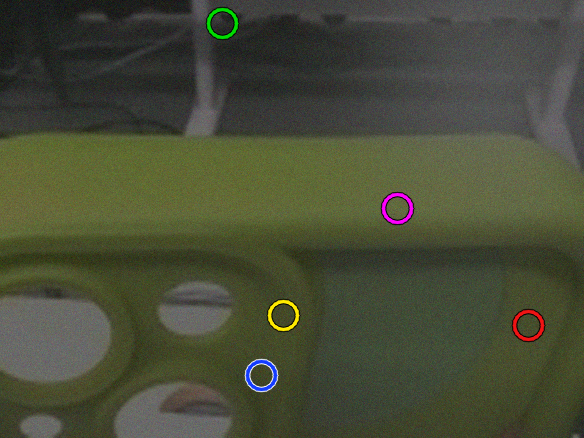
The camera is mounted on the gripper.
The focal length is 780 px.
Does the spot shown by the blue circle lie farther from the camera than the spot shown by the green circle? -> no
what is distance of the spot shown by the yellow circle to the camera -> It's 74 mm away.
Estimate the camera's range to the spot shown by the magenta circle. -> Somewhere near 72 mm.
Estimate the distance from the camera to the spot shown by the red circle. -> About 82 mm from the camera.
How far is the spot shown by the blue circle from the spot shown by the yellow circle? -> 8 mm
